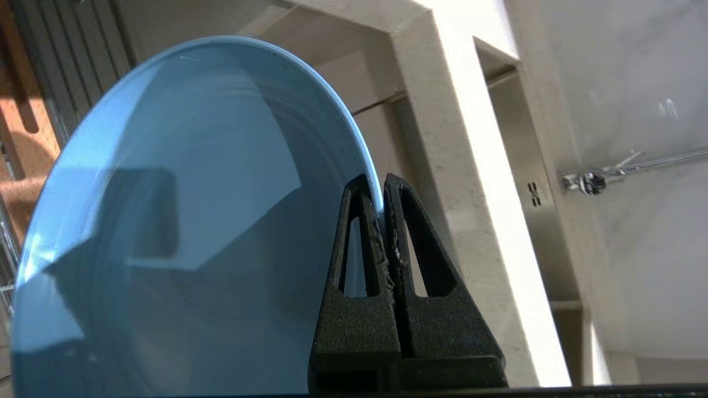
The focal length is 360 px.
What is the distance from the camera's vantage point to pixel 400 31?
270 millimetres

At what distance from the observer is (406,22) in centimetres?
26.5

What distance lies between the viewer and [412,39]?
26.9 centimetres

